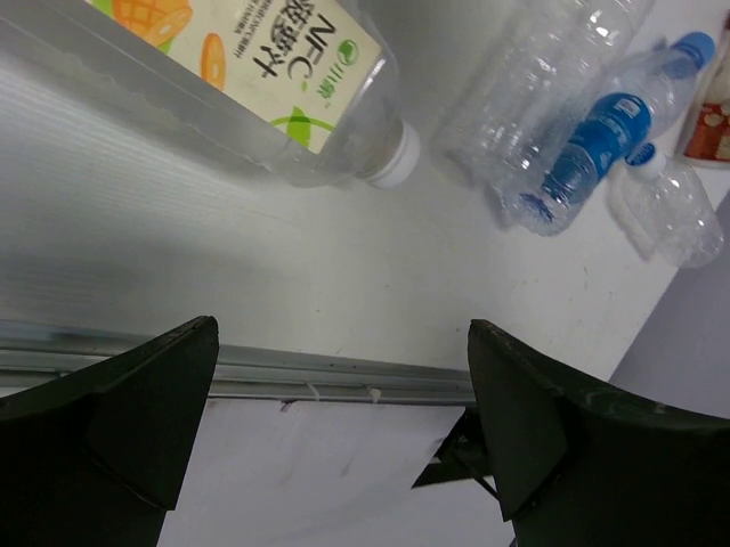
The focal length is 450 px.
what is distance between the surface at (197, 270) and the surface at (283, 509)
Use mm. Answer in a sentence.
=> That's roughly 255 mm.
What distance separates the surface at (185, 72) from the camera, in mm? Answer in a sentence.
=> I'd estimate 152 mm.
Distance of the surface at (376, 501) from the lens, in mm? Tell me briefly.
=> About 481 mm from the camera.
Find the real distance, not the image one, between the surface at (488, 43) and the surface at (185, 72). Use mm. Tell me briefly.
=> 230 mm
how far away is the surface at (342, 158) from the surface at (376, 501)
Use mm. Tell me briefly.
=> Around 408 mm, point to point.
Quick one: the surface at (646, 59) nearer the lens than the surface at (342, 158)? Answer yes or no.
=> No
From the camera, how far is the surface at (488, 43), in mm? Tell me briefly.
=> Close to 303 mm.
Check whether the distance from the camera to the surface at (283, 509) is below 700 mm. Answer yes or no.
=> Yes
